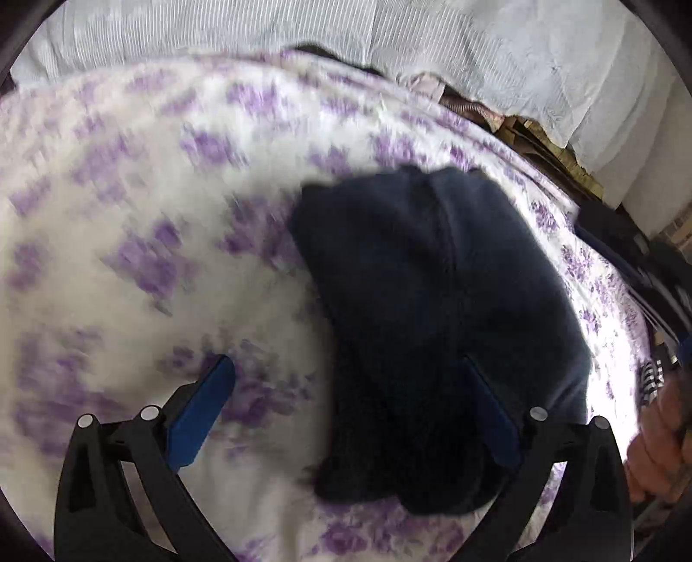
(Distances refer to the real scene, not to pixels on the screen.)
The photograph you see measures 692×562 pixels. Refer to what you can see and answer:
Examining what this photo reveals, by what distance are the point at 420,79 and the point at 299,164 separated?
13.91 inches

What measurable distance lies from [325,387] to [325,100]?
11.12 inches

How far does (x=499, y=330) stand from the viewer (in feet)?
0.354

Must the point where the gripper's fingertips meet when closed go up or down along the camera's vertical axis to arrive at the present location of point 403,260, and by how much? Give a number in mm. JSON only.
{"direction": "up", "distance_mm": 46}

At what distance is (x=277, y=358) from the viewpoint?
115 millimetres

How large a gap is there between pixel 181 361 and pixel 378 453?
9.3cm

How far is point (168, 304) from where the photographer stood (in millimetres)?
104

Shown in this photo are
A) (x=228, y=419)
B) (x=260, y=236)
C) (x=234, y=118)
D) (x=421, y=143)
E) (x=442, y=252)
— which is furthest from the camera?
(x=421, y=143)

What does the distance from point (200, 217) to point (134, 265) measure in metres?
0.049

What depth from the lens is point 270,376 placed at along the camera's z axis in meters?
0.110

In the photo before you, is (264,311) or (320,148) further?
(320,148)

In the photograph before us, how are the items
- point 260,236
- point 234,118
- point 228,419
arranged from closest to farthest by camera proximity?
point 228,419, point 260,236, point 234,118

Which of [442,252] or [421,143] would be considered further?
[421,143]

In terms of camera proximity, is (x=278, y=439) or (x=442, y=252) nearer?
(x=278, y=439)

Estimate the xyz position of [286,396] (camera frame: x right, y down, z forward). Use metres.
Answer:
(-0.024, 0.049, 0.108)

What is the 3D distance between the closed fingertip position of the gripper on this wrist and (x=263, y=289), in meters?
0.051

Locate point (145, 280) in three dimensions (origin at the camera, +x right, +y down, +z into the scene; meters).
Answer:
(-0.093, -0.002, 0.100)

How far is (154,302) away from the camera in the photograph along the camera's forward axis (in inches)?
3.91

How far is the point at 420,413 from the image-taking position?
96 millimetres

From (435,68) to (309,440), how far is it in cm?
52.1

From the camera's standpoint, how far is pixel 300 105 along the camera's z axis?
0.226m

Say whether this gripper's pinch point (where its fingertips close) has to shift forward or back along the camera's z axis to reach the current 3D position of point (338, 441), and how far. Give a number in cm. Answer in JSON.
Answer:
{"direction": "back", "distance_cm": 3.0}

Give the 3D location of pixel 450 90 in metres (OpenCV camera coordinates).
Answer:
(0.198, -0.356, 0.362)

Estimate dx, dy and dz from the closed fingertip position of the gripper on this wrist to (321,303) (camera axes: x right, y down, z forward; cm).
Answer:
(-1.1, -2.5, 0.7)

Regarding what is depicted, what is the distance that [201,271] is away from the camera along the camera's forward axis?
12.1 cm

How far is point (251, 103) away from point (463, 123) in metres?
0.270

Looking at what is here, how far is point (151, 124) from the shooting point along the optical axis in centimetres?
14.7
